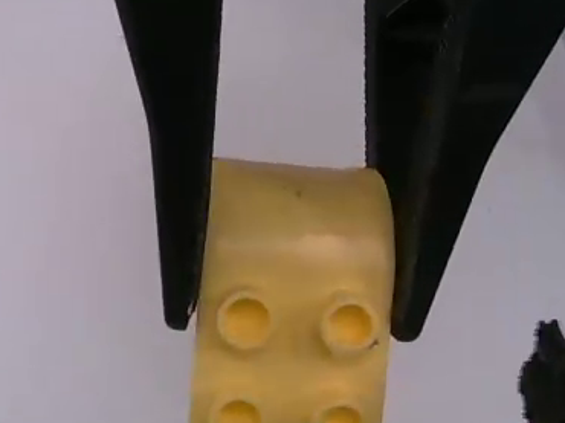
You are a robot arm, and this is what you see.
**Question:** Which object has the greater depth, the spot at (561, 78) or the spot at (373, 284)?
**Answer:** the spot at (561, 78)

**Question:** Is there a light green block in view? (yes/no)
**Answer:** no

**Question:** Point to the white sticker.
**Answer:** not visible

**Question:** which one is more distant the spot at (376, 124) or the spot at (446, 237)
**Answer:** the spot at (376, 124)

